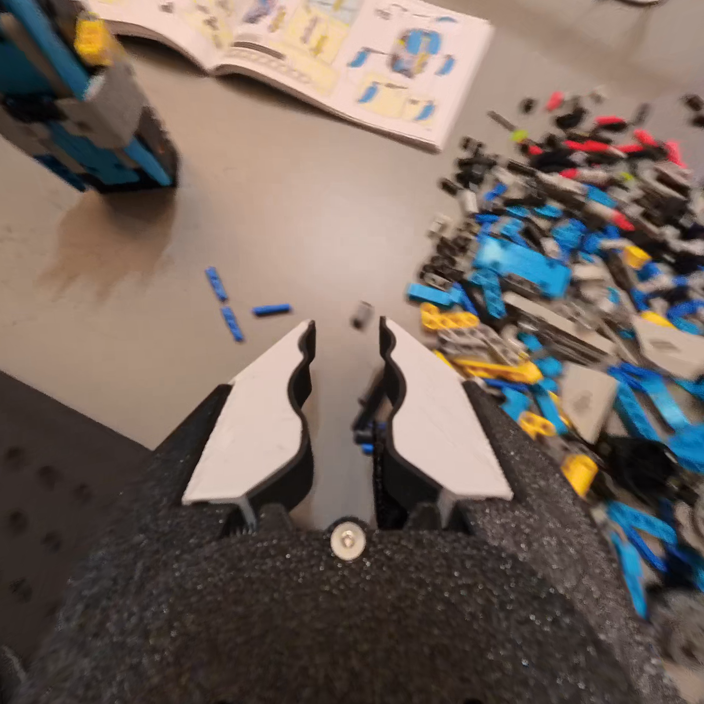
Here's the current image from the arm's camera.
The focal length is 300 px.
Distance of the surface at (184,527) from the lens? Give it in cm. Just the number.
6
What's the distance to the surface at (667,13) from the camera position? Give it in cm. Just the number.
24
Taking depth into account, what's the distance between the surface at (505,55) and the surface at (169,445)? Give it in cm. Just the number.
34
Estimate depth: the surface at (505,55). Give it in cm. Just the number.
23
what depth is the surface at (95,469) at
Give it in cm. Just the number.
15
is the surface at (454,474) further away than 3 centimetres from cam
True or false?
True
